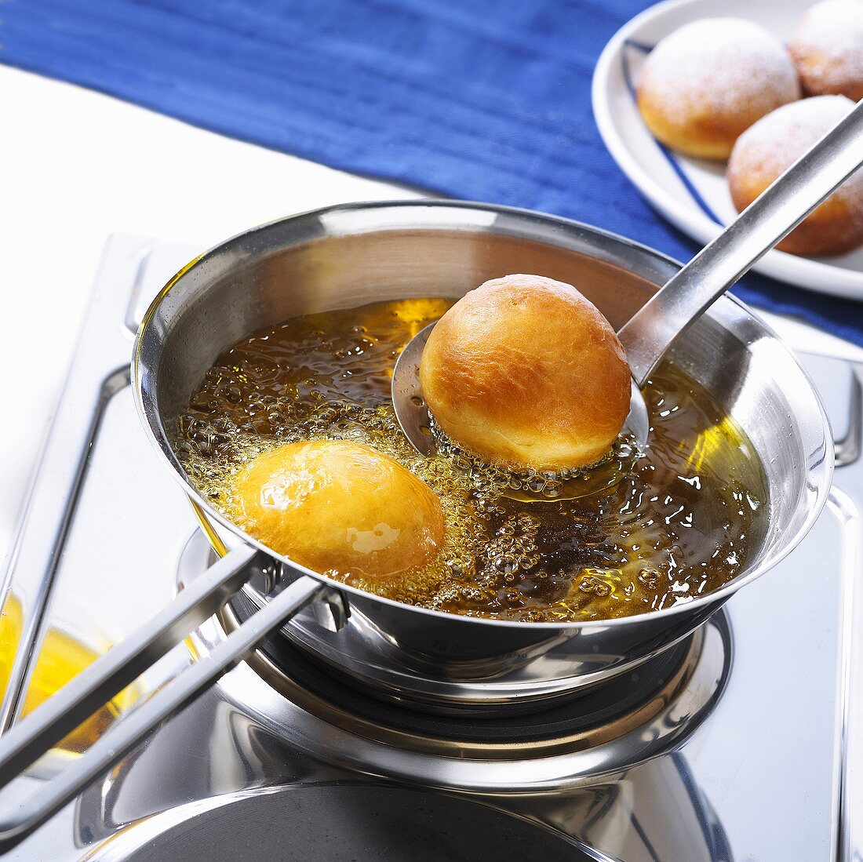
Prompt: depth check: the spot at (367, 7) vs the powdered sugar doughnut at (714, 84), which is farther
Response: The spot at (367, 7), I'd say.

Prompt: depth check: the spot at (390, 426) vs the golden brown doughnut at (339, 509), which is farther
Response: The spot at (390, 426), I'd say.

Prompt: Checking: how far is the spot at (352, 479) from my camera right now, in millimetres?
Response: The spot at (352, 479) sits about 472mm away.

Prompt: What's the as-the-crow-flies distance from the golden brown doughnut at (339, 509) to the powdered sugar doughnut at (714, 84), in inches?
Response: Around 16.1in, point to point.

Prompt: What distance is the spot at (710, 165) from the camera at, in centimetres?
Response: Its depth is about 79.1cm.

